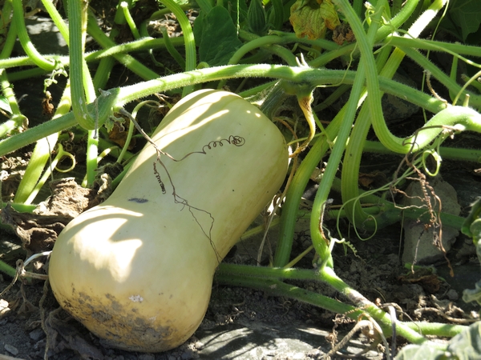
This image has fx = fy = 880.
Give your best guess for how wide the pale yellow squash @ (169,231) is.
=> That'd be about 101mm.
What would you say the width of the small rock @ (419,230) is?
=> Somewhere near 50mm.
Next: overall length of the small rock @ (419,230).
=> It comes to about 84mm.
What's the range from the camera to the green vine stem @ (323,302)?
=> The green vine stem @ (323,302) sits about 716mm away.
